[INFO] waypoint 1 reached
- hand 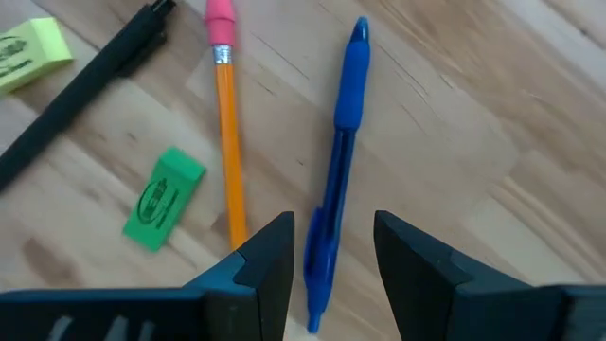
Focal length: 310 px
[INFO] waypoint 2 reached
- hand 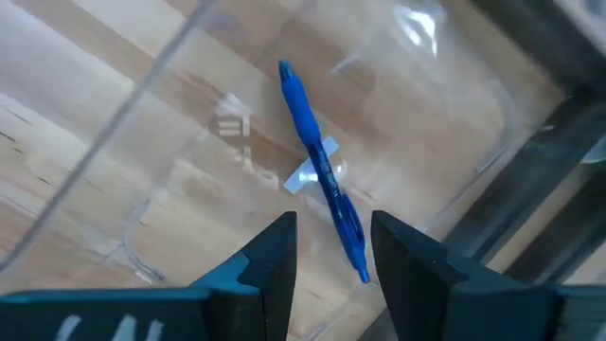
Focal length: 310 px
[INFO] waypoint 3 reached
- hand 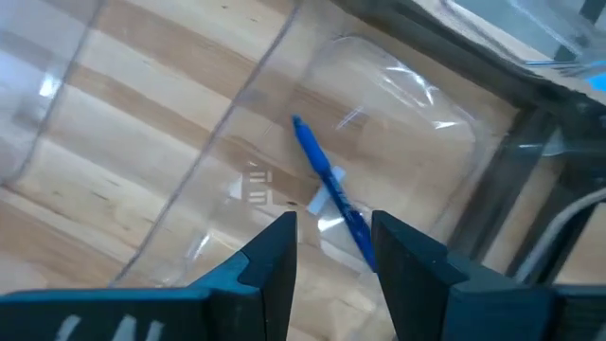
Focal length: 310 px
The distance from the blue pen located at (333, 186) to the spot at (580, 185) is 0.19 m.
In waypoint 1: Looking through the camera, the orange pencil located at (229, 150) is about 0.14 m away.
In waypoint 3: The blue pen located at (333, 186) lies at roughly 0.22 m from the camera.
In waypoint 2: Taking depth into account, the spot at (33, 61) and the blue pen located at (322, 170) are 0.16 m apart.
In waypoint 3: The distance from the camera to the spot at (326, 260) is 0.24 m.
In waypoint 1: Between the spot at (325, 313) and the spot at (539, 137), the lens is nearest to the spot at (539, 137).
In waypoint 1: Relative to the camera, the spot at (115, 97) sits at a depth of 0.14 m.
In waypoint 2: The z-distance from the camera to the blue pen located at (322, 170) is 0.18 m.
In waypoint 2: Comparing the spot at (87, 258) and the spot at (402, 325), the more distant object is the spot at (87, 258).
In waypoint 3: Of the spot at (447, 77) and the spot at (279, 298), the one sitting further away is the spot at (447, 77).
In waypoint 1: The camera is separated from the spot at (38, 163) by 0.15 m.
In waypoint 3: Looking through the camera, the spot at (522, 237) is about 0.24 m away.
